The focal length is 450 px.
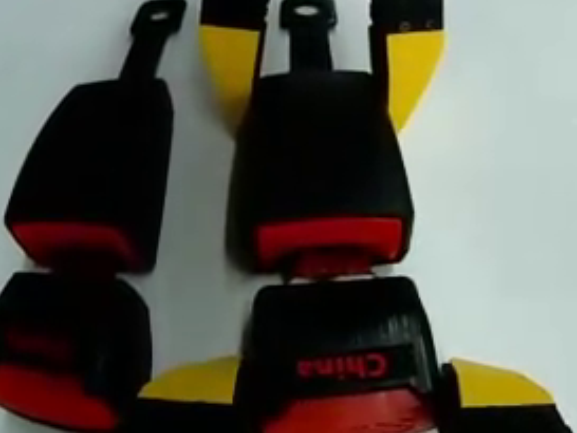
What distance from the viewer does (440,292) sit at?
0.147 meters

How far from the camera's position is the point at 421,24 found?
0.470 feet

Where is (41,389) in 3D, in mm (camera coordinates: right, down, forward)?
(-70, 51, 106)

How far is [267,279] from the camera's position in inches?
5.97

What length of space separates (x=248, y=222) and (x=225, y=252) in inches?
1.15

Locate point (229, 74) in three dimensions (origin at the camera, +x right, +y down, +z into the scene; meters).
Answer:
(-0.022, -0.050, 0.154)

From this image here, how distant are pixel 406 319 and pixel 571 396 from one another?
0.075 m

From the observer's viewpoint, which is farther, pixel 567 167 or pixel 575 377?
pixel 567 167

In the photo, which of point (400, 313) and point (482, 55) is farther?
point (482, 55)

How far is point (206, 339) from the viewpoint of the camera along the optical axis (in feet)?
0.468

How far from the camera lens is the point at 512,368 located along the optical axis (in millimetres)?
132

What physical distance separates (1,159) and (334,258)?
0.531 ft

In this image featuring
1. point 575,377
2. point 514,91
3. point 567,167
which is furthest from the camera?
point 514,91

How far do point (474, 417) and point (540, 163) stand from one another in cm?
13.1

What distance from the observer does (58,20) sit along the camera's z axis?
0.231m

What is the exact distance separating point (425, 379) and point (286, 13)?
0.599ft

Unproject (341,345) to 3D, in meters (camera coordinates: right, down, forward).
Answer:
(0.013, 0.033, 0.111)

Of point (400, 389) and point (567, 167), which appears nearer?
point (400, 389)

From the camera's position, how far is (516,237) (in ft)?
0.506

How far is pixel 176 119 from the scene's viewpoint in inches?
7.36

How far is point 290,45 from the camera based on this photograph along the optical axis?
7.70 inches

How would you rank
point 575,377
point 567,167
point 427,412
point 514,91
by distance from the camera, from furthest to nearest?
point 514,91, point 567,167, point 575,377, point 427,412

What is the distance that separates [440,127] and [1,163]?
20.2cm
